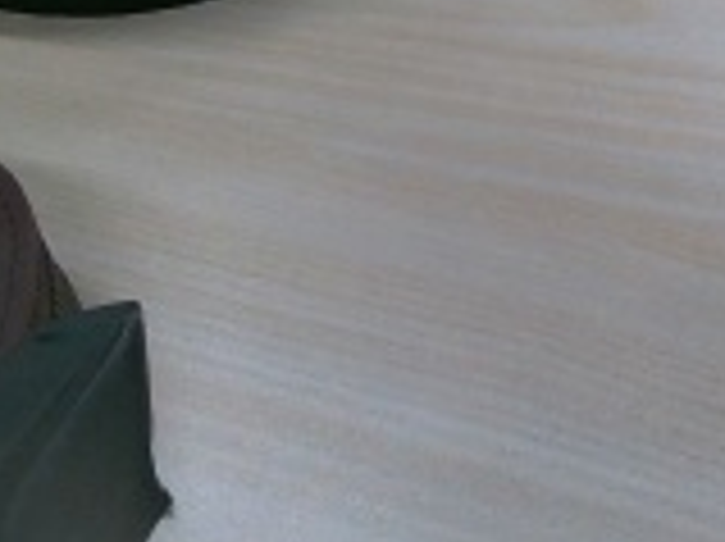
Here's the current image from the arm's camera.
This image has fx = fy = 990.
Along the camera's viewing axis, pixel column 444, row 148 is eighteen centimetres out.
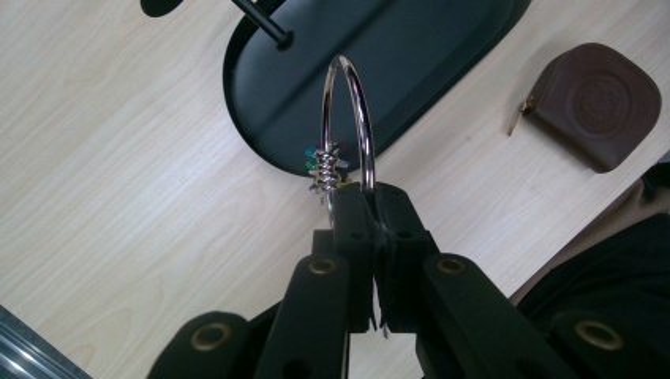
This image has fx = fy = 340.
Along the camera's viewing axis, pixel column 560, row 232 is thirty-four centimetres out.
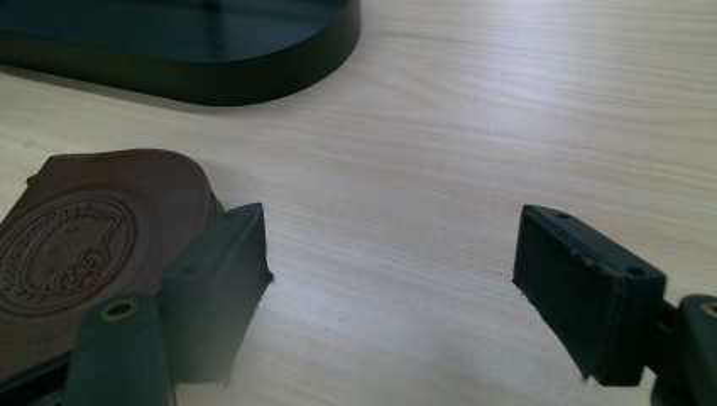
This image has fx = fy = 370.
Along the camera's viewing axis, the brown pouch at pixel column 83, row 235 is thirteen centimetres out.
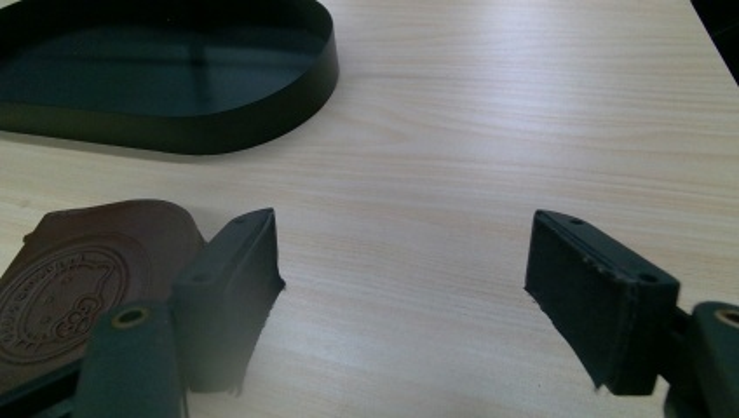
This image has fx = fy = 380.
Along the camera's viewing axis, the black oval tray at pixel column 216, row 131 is twenty-one centimetres out.
